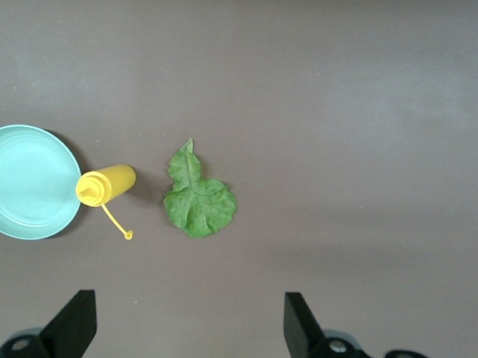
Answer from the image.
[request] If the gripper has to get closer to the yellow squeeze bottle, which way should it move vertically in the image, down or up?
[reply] Up.
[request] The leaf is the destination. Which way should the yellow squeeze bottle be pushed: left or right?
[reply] Right.
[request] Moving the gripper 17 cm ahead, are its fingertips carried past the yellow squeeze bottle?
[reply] No.
